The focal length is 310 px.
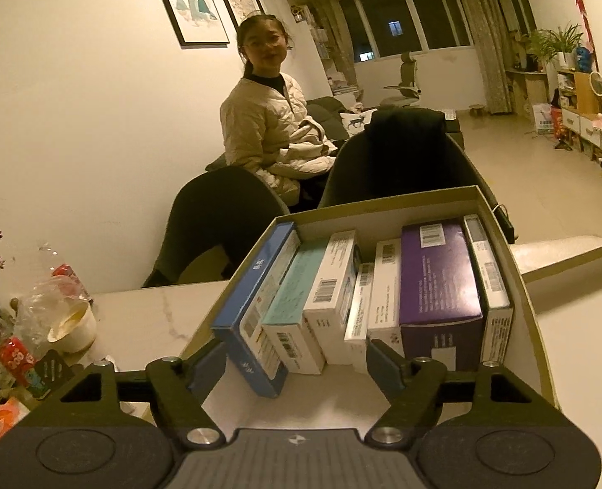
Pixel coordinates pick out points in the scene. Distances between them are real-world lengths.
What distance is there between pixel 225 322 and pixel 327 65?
4.34 meters

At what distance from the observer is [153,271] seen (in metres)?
0.95

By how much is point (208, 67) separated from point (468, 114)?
3884 millimetres

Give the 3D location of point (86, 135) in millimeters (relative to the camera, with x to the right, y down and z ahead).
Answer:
(-688, -372, 805)

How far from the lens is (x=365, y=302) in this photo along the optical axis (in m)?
0.30

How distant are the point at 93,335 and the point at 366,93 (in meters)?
4.50

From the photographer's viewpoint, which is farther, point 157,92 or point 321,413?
point 157,92

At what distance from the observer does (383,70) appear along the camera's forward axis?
3.91m

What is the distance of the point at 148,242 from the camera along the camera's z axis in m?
1.03

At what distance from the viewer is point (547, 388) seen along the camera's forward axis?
106 mm

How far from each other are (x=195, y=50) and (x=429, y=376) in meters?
1.79

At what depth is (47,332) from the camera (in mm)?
460

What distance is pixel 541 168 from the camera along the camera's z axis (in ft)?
6.83

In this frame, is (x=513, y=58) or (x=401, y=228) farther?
(x=513, y=58)

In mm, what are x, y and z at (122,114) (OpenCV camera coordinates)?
(-647, -491, 951)

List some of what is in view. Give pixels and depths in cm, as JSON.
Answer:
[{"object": "pale jacket", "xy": [268, 123], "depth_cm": 101.4}, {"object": "cardboard box", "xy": [524, 316], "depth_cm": 16.0}, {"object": "purple box", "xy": [440, 283], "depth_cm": 24.0}, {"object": "blue box", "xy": [251, 316], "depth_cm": 27.3}]

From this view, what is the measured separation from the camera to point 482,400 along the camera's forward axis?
61 mm

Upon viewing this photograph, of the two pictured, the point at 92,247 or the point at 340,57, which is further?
the point at 340,57
